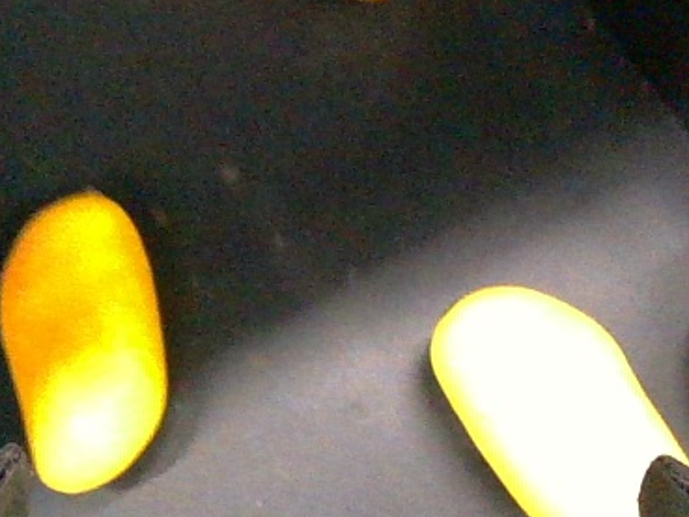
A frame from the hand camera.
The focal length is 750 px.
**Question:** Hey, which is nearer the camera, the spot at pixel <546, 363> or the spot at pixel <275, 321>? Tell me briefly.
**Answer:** Going with the spot at pixel <546, 363>.

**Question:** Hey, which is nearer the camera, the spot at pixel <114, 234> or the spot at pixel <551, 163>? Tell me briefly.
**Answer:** Going with the spot at pixel <114, 234>.

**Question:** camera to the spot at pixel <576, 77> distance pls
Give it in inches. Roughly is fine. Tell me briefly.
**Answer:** 15 inches, roughly.

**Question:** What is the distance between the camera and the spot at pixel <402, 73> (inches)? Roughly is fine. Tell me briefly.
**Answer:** Around 14 inches.

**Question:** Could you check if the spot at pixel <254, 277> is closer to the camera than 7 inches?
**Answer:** no

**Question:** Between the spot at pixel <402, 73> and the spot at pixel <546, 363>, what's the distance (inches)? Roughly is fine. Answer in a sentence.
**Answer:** I get 6 inches.

